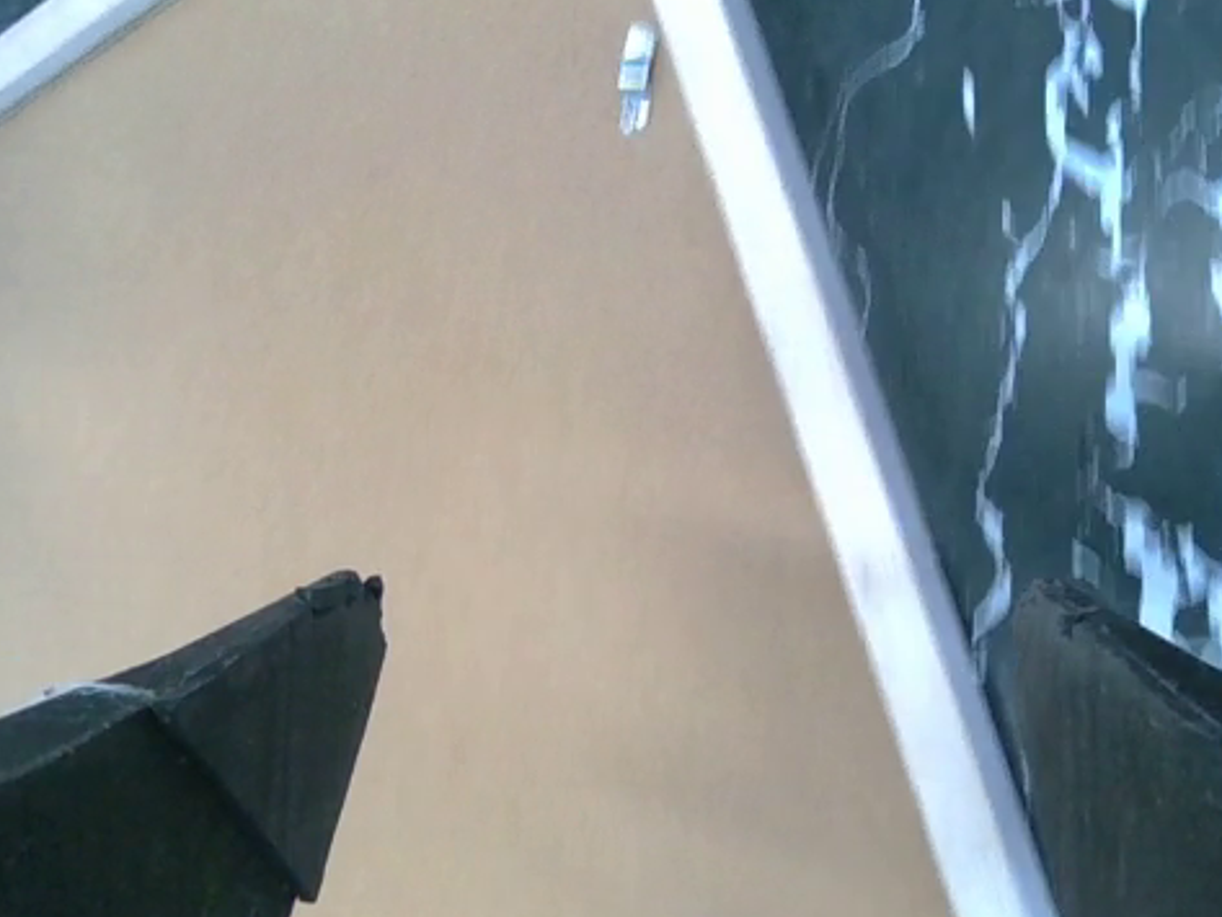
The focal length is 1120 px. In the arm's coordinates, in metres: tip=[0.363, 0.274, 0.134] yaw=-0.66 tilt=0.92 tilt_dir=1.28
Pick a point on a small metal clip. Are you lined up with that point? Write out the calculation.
Small metal clip: pixel (642, 40)
Going straight down, the gripper lands at: (921, 527)
Gap right in the image ≈ -0.065 m
Gap up in the image ≈ 0.115 m
Image right, in the arm's axes = (cos(yaw), sin(yaw)) = (cos(-0.66), sin(-0.66)) = (0.790, -0.613)
Image up, in the arm's axes = (-sin(yaw), cos(yaw)) = (0.613, 0.790)
Move = gap right × image right + gap up × image up = -0.065 × (0.790, -0.613) + 0.115 × (0.613, 0.790) = (0.019, 0.131) m
New position = tip + move = (0.363, 0.274) + (0.019, 0.131) = (0.382, 0.405) m
Distance to move = √(0.019² + 0.131²) = 0.132 m
Lined up (within 0.02 m)? 0.132 ≥ 0.02, so no
